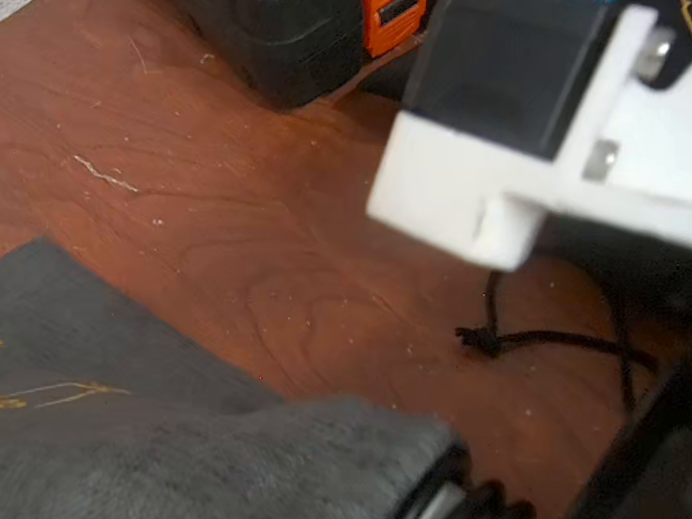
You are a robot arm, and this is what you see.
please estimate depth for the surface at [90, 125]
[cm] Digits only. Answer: 36.3
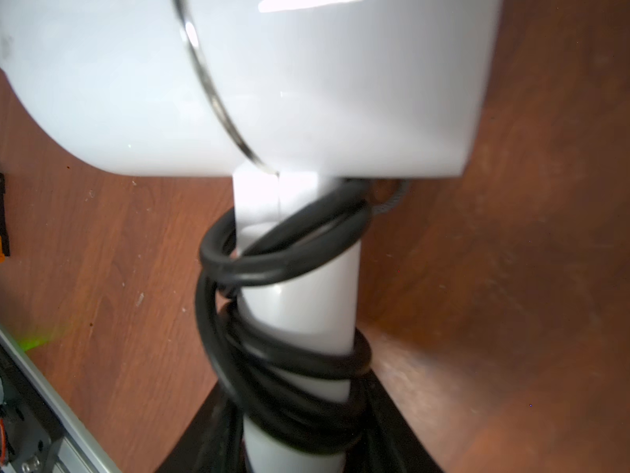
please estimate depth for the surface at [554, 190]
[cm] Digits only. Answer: 10.6
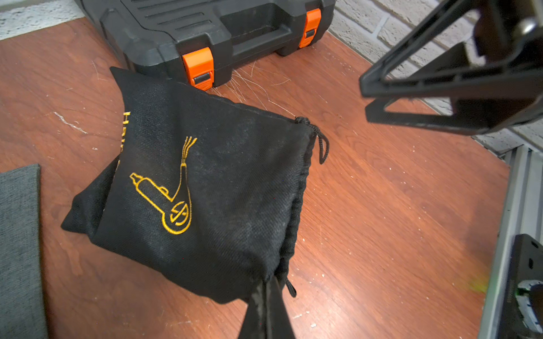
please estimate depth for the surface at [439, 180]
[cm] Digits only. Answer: 31.7
